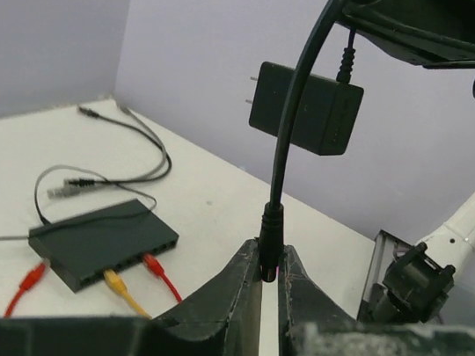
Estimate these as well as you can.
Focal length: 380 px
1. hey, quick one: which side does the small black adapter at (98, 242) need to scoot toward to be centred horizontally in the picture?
right
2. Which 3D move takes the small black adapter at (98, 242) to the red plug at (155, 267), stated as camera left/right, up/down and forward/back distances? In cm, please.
right by 6.8, down by 3.5, forward by 1.6
